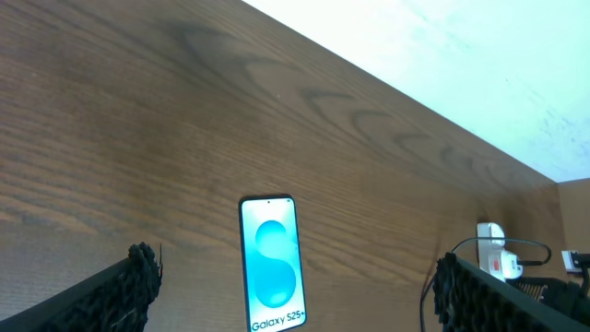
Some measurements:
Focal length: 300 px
quick check: the phone left or right of the tool tip
Left

Forward gap along the gripper's pointing direction between gripper tips and the phone?
About 21.0 cm

